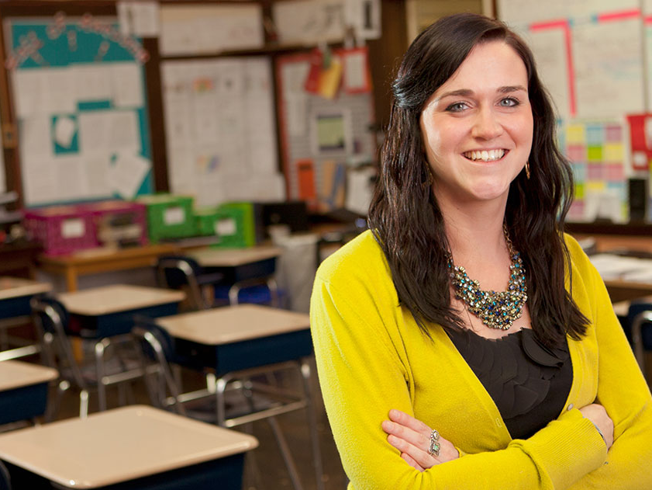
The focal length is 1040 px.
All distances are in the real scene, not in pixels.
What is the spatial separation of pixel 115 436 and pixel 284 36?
18.8 ft

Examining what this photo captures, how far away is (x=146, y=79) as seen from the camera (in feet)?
24.8

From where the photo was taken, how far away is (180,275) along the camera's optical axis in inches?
231

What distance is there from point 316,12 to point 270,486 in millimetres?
4225

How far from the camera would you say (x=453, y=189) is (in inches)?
57.6

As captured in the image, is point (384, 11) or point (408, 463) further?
point (384, 11)

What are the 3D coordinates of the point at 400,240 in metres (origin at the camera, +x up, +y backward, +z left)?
(0.01, -1.44, -0.10)

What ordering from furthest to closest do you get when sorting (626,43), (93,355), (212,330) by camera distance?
(93,355) → (626,43) → (212,330)

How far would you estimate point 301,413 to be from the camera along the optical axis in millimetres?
5419

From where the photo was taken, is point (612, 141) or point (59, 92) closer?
point (612, 141)

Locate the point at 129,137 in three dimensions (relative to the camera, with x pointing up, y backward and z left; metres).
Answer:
(0.78, -7.55, 1.43)

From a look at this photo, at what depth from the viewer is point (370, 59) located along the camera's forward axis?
7148 millimetres

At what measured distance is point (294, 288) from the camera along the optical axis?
6742 millimetres

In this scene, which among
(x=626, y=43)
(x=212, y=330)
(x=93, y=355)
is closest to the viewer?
(x=212, y=330)

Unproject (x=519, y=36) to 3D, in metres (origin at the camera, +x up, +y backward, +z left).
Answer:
(0.30, -1.48, -0.27)

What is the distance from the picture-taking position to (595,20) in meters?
5.76

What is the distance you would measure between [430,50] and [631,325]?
2.45m

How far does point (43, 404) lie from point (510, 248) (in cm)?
225

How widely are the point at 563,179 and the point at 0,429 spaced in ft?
10.1

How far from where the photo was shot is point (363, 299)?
139cm

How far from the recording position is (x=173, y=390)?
4.10m

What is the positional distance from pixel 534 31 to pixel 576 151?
75cm
